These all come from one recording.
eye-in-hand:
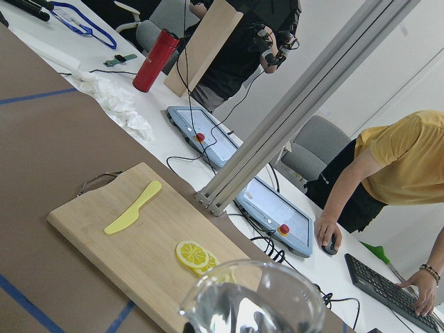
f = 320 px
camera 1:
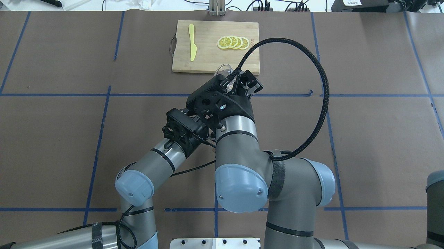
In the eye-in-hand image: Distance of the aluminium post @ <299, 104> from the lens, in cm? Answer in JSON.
{"value_cm": 55.6}
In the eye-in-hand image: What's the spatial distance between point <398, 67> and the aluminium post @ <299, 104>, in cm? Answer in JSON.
{"value_cm": 199.7}
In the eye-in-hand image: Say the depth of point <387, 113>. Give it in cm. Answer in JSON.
{"value_cm": 227.6}
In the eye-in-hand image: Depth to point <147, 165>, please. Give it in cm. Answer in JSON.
{"value_cm": 65.1}
